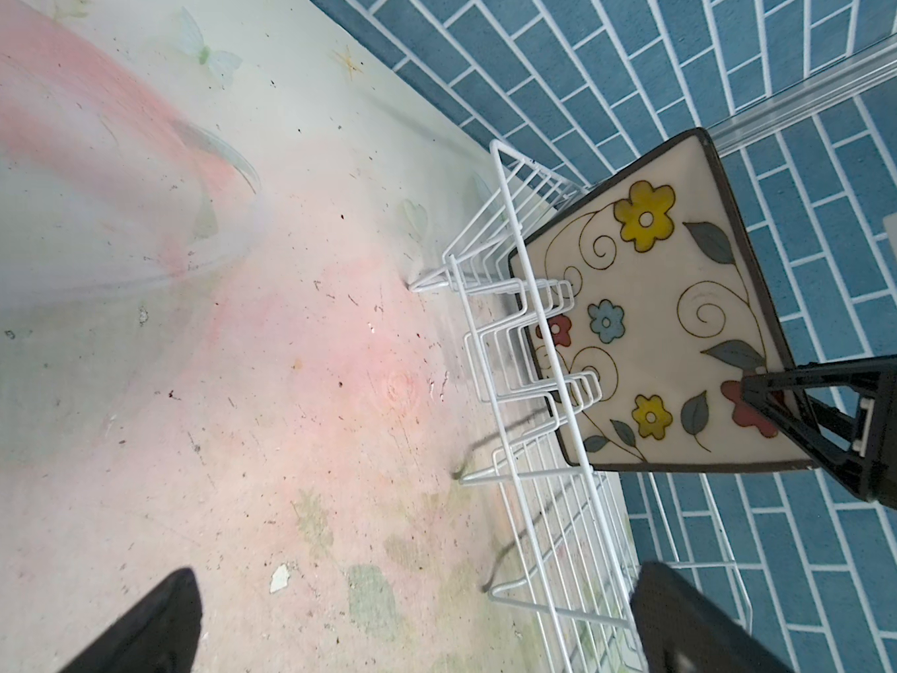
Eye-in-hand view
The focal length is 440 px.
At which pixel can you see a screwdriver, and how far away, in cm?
No screwdriver in view, so I can't say.
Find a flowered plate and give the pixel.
<656, 305>
